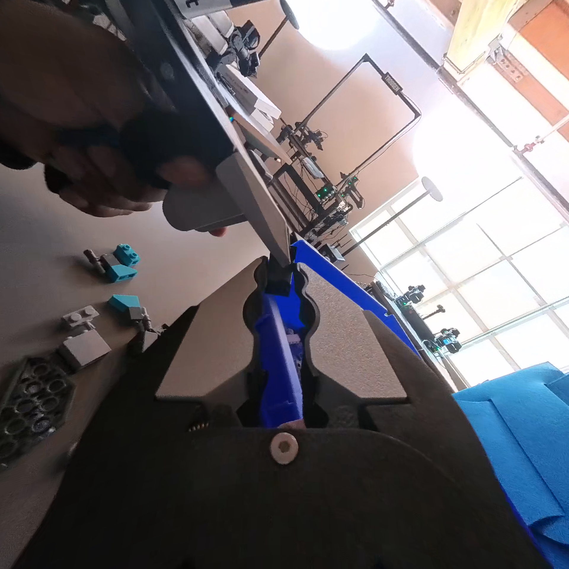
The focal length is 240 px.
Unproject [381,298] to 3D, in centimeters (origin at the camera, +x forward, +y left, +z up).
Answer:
(200.5, -81.5, -11.8)

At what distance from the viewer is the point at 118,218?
8.50 inches

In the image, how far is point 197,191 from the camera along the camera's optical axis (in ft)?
0.428

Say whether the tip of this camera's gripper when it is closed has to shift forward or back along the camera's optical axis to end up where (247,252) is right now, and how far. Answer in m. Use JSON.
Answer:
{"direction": "forward", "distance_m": 0.218}

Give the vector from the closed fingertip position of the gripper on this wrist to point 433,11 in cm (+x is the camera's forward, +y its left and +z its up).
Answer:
(270.7, -178.9, 325.3)

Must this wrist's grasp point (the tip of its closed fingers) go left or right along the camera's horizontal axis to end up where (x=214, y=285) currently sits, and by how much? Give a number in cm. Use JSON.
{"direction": "left", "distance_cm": 7.6}

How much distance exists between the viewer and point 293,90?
3.579m

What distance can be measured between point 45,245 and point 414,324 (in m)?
2.653

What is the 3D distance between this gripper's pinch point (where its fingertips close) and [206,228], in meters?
0.059

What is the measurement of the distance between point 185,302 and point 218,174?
0.447ft

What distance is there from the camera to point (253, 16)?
3.514 m

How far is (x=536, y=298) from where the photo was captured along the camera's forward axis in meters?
3.077

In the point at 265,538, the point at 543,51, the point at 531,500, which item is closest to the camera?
the point at 265,538

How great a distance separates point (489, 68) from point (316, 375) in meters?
4.437

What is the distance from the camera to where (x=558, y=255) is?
294.3 centimetres

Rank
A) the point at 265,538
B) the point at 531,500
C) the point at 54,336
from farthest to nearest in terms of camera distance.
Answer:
1. the point at 531,500
2. the point at 54,336
3. the point at 265,538

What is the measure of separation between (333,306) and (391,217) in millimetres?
3983

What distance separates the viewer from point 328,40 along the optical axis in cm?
331.5

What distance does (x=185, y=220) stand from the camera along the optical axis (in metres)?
0.136

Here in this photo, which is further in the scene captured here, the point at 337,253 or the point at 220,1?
the point at 337,253

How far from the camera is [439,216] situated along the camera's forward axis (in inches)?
131.74

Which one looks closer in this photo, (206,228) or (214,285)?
(206,228)

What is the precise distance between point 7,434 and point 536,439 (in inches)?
21.45

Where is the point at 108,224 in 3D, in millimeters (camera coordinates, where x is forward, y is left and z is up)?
(204, 150, 51)

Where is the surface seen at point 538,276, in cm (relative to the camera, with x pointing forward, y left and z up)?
(304.2, -323.8, 10.0)

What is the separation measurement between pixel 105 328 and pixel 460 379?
4467 mm
